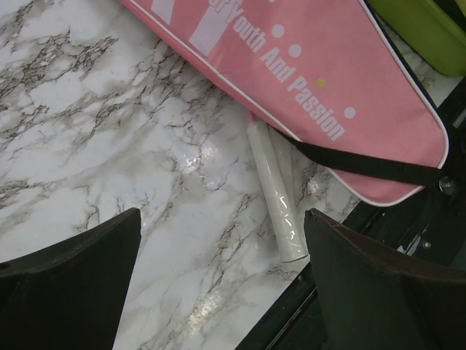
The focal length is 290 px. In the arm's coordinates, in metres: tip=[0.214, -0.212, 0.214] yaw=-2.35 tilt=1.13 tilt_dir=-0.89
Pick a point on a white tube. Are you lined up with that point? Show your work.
White tube: at (292, 249)
Where the gripper would land if lowered straight down: (193, 233)
Error right in the picture ≈ 0.102 m
Error up in the picture ≈ -0.018 m
Picture right, in the arm's axes = (cos(yaw), sin(yaw)) = (cos(-2.35), sin(-2.35)) = (-0.703, -0.711)
Picture up, in the arm's axes = (-sin(yaw), cos(yaw)) = (0.711, -0.703)
Move = error right × picture right + error up × picture up = 0.102 × (-0.703, -0.711) + (-0.018) × (0.711, -0.703) = (-0.085, -0.060) m
Target = tip + move = (0.214, -0.212) + (-0.085, -0.060) = (0.129, -0.272) m
Distance to move = √((-0.085)² + (-0.060)²) = 0.104 m
Lined up (within 0.02 m)? 0.104 ≥ 0.02, so no
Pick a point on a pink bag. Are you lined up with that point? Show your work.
Pink bag: at (313, 65)
Where the gripper would land if lowered straight down: (193, 233)
Error right in the picture ≈ 0.091 m
Error up in the picture ≈ 0.140 m
Picture right, in the arm's axes = (cos(yaw), sin(yaw)) = (cos(-2.35), sin(-2.35)) = (-0.703, -0.711)
Picture up, in the arm's axes = (-sin(yaw), cos(yaw)) = (0.711, -0.703)
Move = error right × picture right + error up × picture up = 0.091 × (-0.703, -0.711) + 0.140 × (0.711, -0.703) = (0.036, -0.163) m
Target = tip + move = (0.214, -0.212) + (0.036, -0.163) = (0.250, -0.375) m
Distance to move = √(0.036² + (-0.163)²) = 0.167 m
Lined up (within 0.02 m)? 0.167 ≥ 0.02, so no
